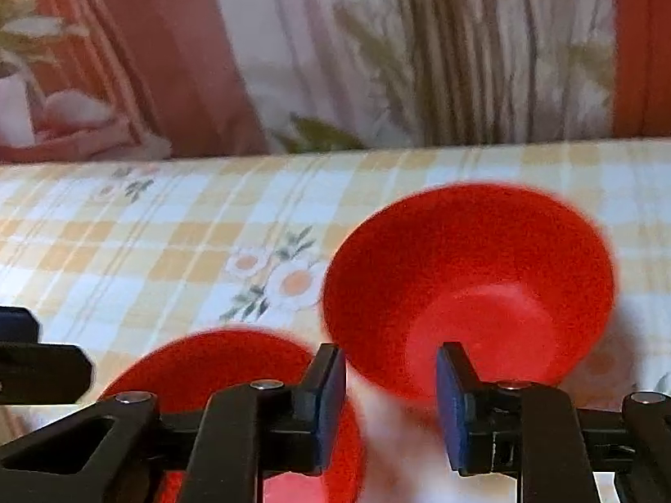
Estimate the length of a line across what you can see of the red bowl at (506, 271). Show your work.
Physical size: about 12.0 cm
Edge pixels: (323, 316), (612, 265)
Size in the image = sqrt((612 - 323)^2 + (316 - 265)^2) = 293 px
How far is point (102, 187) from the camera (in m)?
0.456
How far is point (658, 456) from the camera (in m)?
0.069
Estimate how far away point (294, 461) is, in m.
0.093
